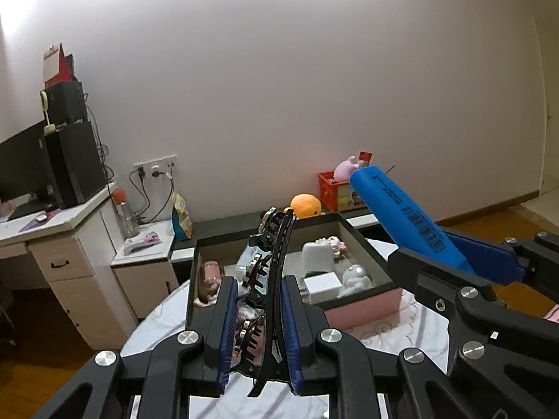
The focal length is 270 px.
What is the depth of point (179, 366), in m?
0.07
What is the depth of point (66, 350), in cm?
113.3
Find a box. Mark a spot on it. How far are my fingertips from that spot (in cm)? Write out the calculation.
Where the fingertips would meet: at (254, 284), depth ≈ 13.1 cm
Box: at (337, 197), depth ≈ 130.3 cm
Forward = object depth − fingertip depth = 130.3 − 13.1 = 117.2 cm
Right of the fingertips ≈ 40.4 cm
Down from the fingertips ≈ -11.6 cm
Straight-line distance = √(forward² + right² + down²) = √(117.2² + 40.4² + (-11.6)²) = 124.5 cm
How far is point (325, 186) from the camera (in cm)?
138.0
